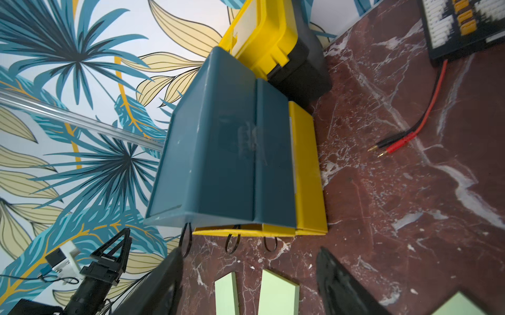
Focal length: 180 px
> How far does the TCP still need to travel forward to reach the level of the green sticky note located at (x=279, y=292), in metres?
0.110 m from the fingertips.
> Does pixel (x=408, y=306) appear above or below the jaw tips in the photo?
In the photo, pixel (x=408, y=306) is below the jaw tips.
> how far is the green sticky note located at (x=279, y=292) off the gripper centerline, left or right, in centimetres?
Close to 5.3 cm right.
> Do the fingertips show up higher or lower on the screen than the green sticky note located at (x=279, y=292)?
The fingertips are higher in the photo.
